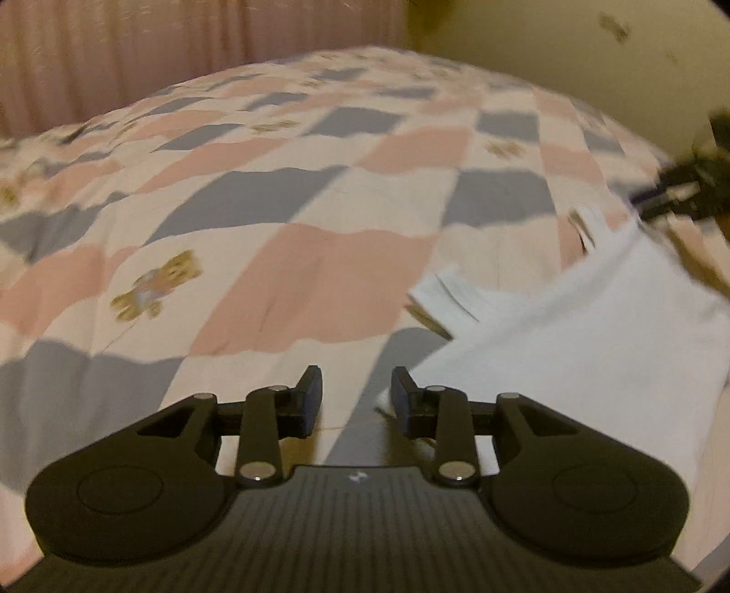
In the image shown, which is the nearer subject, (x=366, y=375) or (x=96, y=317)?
(x=366, y=375)

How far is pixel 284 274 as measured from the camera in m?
0.245

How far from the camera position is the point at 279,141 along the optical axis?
0.443 metres

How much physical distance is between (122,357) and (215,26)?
5.417ft

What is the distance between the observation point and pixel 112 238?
28.0 cm

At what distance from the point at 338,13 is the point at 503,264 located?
198.6 cm

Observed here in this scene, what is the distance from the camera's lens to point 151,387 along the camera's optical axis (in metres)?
0.184

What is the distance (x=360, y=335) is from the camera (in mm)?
213

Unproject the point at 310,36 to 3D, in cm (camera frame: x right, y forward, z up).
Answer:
(-25.7, 145.7, 137.9)

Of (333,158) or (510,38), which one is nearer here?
(333,158)

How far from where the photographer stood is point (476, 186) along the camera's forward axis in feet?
1.211

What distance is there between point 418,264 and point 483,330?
88 mm

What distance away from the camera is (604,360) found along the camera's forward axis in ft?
0.606

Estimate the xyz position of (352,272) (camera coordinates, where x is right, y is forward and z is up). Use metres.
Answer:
(-0.004, 0.256, 0.013)

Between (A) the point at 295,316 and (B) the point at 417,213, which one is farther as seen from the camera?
(B) the point at 417,213

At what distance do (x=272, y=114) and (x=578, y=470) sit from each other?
64.9 cm

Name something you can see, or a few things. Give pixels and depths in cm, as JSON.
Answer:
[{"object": "pink curtain", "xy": [182, 49], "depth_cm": 113.1}, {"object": "checked bedspread", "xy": [283, 219], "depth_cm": 29.1}, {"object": "cream wall", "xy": [570, 59], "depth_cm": 131.2}]

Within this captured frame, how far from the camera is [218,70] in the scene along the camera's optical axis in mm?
1277
